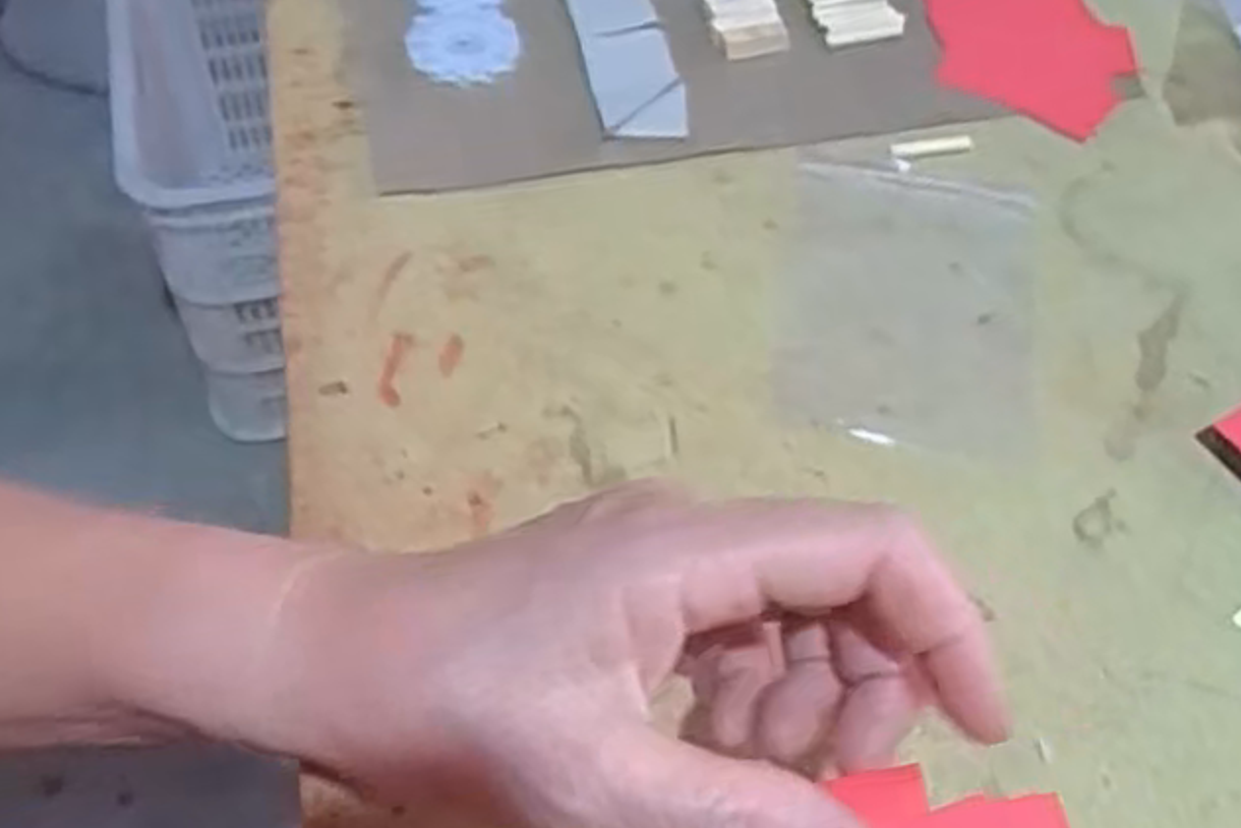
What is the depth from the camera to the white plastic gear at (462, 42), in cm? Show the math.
Edge pixels: (404, 47), (520, 47)
Physical size across the line of sight ≈ 4.2 cm
Size in pixels = 520 − 404 = 116 px
Focal length ≈ 1330 px
Distance from the camera = focal length × physical size / size in pixels = 1330 × 4.2 / 116 = 48.2 cm
